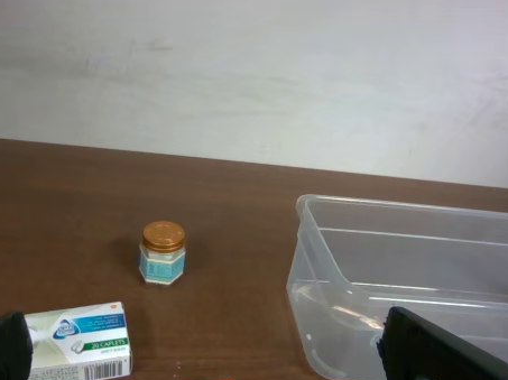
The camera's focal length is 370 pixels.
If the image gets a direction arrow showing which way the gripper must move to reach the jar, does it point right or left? left
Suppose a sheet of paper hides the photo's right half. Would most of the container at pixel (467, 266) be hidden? yes
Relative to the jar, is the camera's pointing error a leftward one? no
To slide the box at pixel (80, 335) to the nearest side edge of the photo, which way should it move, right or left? left
